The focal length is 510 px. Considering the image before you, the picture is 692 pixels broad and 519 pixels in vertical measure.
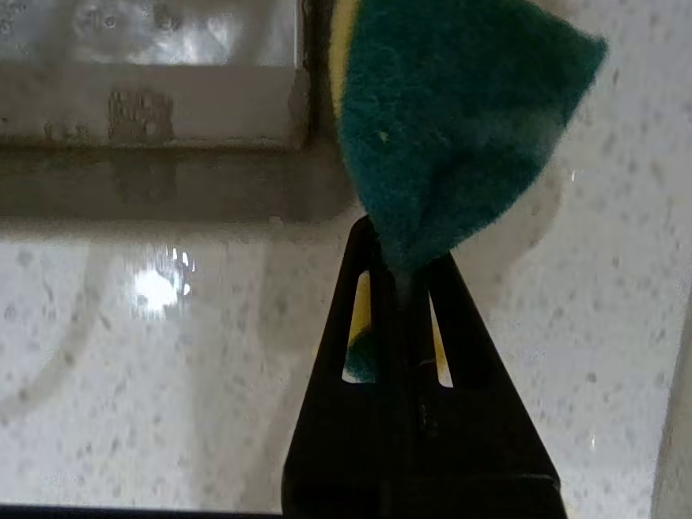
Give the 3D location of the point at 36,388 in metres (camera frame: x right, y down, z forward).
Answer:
(-0.092, 0.038, 0.150)

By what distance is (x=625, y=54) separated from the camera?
0.458 ft

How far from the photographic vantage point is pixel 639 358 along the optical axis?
0.523ft

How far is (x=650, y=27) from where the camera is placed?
13.9cm

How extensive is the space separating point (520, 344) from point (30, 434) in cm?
15.2

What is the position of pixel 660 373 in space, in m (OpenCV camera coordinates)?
(0.101, 0.036, 0.161)

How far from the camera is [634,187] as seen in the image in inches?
5.80

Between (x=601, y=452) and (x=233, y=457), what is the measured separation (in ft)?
0.392

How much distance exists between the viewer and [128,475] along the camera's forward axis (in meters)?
0.158

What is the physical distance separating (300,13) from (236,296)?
87 millimetres

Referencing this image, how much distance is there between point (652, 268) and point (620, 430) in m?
0.055

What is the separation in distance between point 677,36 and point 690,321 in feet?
0.279

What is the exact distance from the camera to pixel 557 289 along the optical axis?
153mm

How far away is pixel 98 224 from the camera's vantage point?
0.144m

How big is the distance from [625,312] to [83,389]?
166 millimetres

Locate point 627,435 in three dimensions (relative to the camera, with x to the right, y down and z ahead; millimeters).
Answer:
(92, 58, 166)

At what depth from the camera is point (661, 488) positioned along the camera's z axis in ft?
0.554

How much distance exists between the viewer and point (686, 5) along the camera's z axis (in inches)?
5.45
